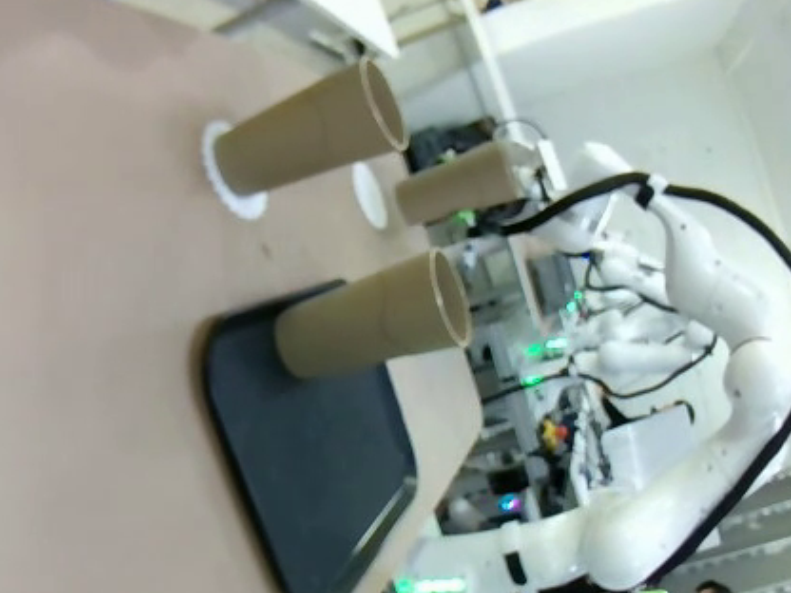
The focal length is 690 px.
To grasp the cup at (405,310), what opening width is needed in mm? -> approximately 71mm
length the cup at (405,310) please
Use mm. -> approximately 172mm
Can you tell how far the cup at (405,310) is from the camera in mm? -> approximately 556mm
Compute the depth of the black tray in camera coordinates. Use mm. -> approximately 636mm
